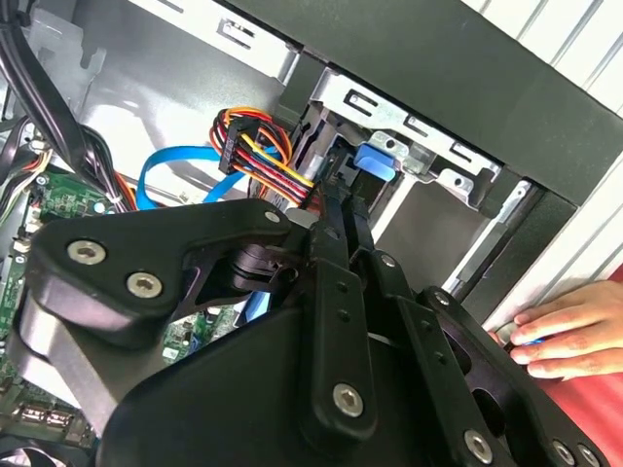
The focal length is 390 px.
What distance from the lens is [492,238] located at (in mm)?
168

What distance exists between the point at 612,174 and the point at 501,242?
288 mm

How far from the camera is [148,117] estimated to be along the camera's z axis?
0.287 metres

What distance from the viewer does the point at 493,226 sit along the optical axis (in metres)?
0.166

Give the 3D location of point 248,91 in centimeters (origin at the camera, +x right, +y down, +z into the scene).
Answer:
(-4.6, -10.4, 28.9)

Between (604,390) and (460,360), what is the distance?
582 millimetres

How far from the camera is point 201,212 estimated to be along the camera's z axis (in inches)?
3.92

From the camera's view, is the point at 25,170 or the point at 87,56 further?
the point at 25,170

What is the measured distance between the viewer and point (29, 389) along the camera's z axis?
0.368 m

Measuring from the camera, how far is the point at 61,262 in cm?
6.8

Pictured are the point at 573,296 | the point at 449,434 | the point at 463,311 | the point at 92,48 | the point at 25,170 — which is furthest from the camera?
the point at 573,296

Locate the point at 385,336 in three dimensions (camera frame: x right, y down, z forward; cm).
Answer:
(2.0, 2.8, 10.2)

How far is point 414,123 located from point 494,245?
6.8 centimetres

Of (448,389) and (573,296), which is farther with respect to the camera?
(573,296)

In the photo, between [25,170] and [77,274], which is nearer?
[77,274]

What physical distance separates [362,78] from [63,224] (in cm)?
9.7

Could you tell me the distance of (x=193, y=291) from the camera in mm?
100

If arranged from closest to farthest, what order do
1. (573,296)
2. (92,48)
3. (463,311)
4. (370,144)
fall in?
(463,311), (370,144), (92,48), (573,296)

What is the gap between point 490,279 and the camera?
0.559ft

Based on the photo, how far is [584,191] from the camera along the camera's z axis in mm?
157

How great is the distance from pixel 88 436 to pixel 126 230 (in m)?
0.380

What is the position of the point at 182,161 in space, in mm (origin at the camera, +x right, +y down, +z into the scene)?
(-101, -55, 304)

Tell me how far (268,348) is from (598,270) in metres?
0.465
